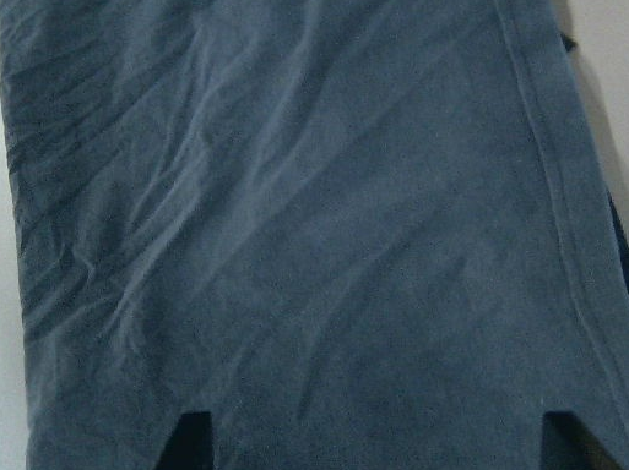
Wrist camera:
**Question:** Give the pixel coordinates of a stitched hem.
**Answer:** 558,234

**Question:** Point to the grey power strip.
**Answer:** Not in this picture

